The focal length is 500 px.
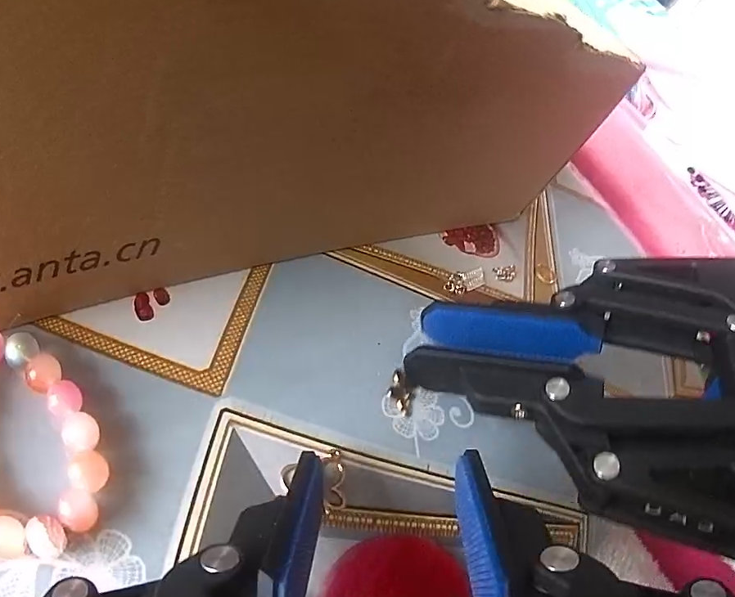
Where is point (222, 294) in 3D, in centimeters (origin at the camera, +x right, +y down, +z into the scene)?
(-4.6, -0.2, 15.5)

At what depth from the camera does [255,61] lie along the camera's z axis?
9.7 centimetres

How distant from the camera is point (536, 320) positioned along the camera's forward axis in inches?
6.17

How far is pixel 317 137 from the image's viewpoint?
0.13 m

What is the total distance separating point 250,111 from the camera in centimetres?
10.9

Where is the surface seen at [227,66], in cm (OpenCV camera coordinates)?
(-2.9, -4.8, 9.4)

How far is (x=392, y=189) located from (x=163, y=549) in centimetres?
13.5

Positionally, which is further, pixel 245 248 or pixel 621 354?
pixel 621 354

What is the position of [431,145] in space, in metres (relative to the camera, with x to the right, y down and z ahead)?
(0.021, -0.052, 0.162)

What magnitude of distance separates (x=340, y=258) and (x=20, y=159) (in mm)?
124

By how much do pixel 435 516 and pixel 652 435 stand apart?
6.6 cm

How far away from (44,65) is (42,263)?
0.178ft

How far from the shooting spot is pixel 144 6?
0.234 feet

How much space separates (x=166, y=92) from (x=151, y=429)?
0.267 feet

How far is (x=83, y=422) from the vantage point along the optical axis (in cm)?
10.4

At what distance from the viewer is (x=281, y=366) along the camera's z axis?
14.8 cm

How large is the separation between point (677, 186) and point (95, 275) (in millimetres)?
486

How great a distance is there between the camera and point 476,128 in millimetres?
168

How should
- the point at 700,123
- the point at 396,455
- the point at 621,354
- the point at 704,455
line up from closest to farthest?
the point at 704,455 → the point at 396,455 → the point at 621,354 → the point at 700,123

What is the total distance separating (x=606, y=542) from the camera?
0.16m

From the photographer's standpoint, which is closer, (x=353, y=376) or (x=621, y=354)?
(x=353, y=376)

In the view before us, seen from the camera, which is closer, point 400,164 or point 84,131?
point 84,131

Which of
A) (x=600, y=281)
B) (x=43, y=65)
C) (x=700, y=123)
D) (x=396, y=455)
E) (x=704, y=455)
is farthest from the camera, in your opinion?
(x=700, y=123)
